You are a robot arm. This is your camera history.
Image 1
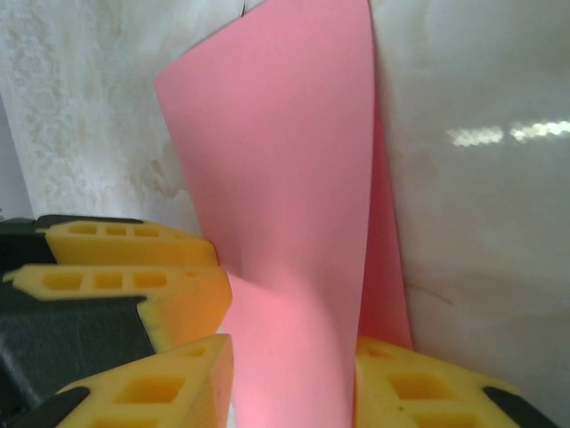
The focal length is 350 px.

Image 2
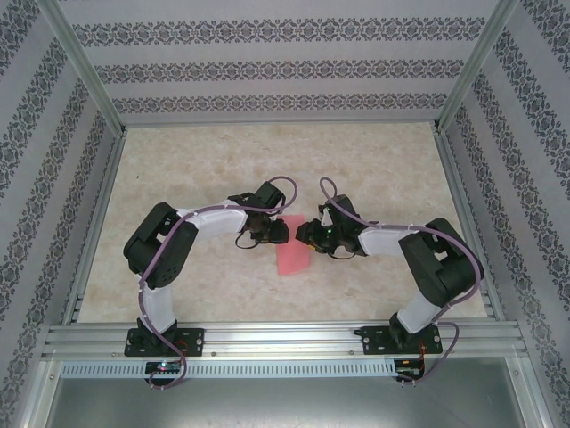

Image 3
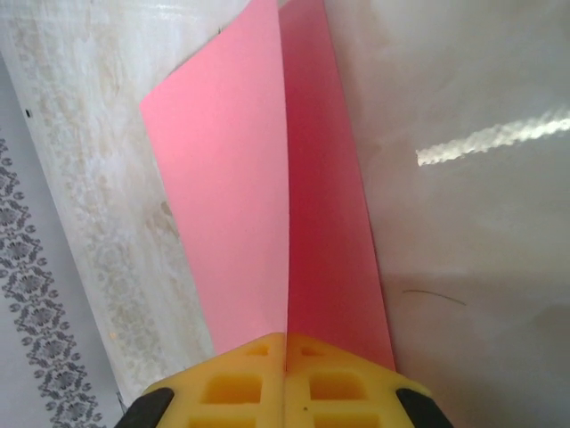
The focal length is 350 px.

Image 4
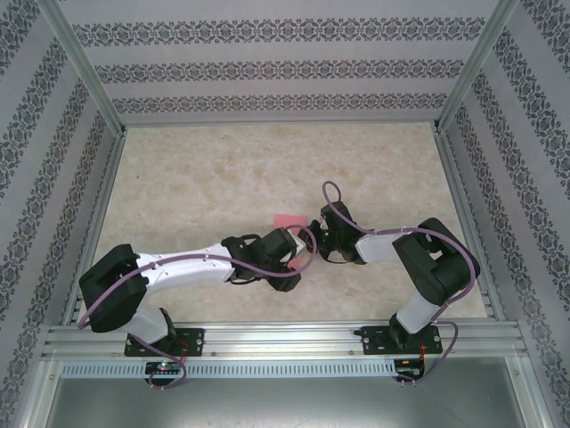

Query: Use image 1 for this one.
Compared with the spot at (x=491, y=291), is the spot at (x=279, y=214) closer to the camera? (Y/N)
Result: N.
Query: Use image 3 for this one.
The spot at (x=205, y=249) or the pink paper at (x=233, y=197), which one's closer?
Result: The pink paper at (x=233, y=197).
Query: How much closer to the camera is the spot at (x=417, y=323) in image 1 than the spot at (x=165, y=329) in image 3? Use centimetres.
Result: 15.7 cm.
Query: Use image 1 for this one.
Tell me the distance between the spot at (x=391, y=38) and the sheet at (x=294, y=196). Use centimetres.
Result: 4.9 cm.
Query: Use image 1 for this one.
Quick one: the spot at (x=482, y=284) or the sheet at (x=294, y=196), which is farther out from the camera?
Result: The sheet at (x=294, y=196).
